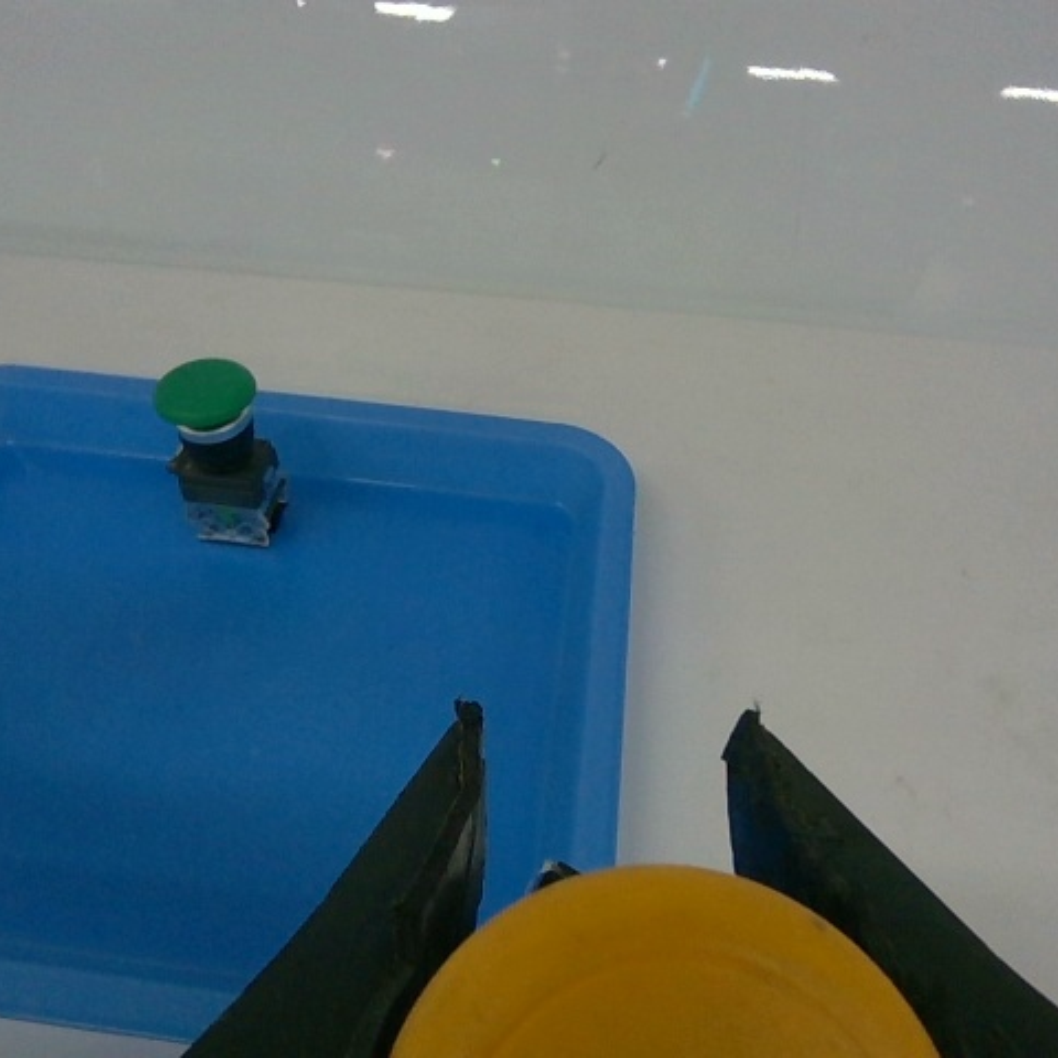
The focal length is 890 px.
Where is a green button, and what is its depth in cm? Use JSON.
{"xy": [203, 395], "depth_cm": 33.4}
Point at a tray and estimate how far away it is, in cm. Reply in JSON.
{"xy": [109, 739], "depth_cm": 32.1}
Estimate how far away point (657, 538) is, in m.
0.399
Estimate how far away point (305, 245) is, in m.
0.548
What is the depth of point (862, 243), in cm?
51.9
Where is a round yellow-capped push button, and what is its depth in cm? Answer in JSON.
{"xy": [624, 959], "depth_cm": 6.2}
